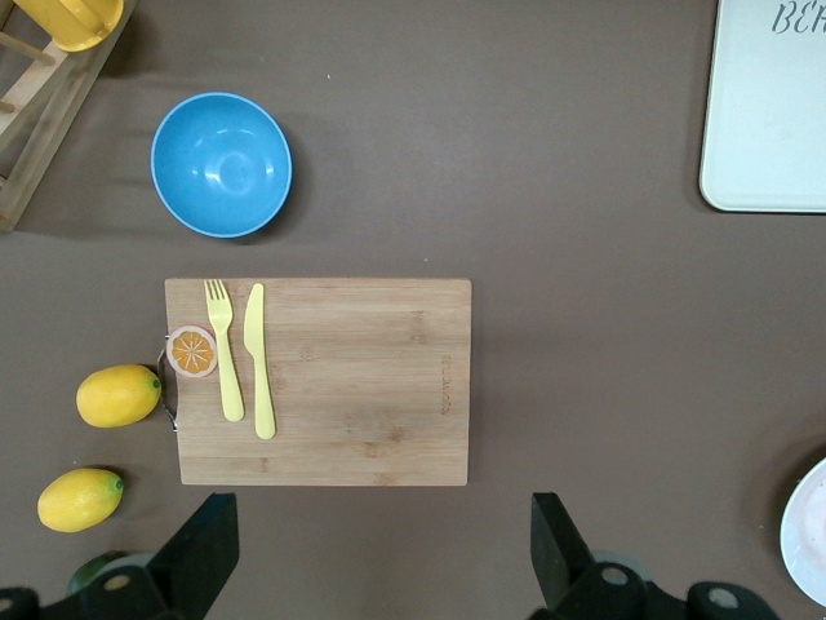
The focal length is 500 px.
<question>How wide is the board @ column 324, row 382, so I know how far to open the claw?</question>
<answer>Probably around 0.238 m.</answer>
<question>What distance separates the board @ column 324, row 382 from the camera?</question>
<answer>Roughly 0.552 m from the viewpoint.</answer>
<question>I'm curious how long the board @ column 324, row 382 is.</question>
<answer>Maybe 0.341 m.</answer>
